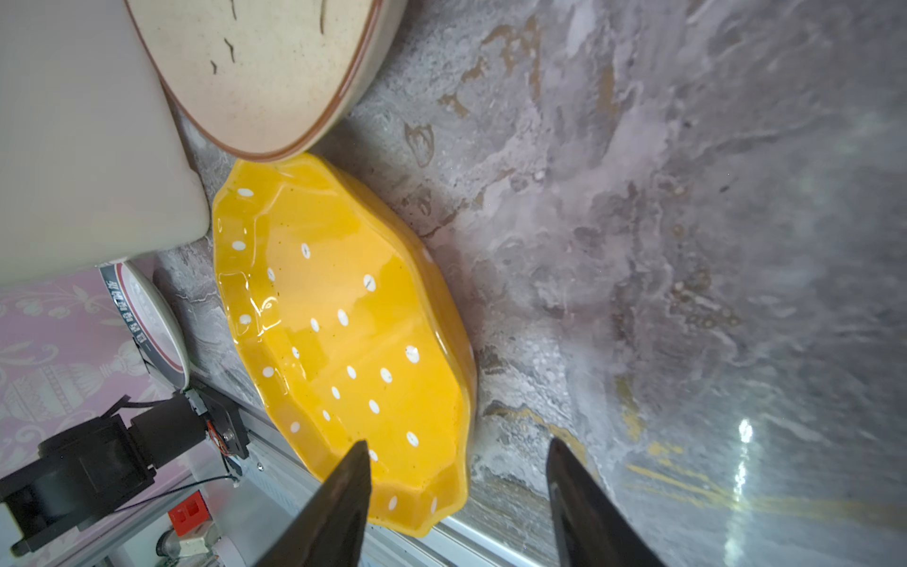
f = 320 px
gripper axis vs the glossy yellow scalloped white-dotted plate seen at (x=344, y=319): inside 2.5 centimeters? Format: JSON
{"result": false}

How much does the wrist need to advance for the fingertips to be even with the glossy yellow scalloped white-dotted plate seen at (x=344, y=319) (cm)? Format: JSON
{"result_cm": 8.1}

